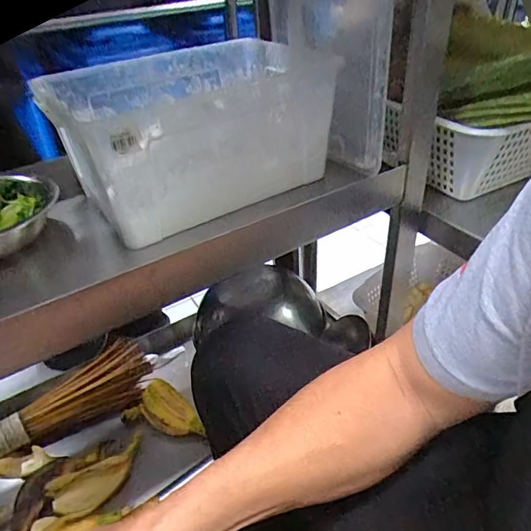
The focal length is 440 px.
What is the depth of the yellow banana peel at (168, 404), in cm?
69.8
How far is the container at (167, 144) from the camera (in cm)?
55.1
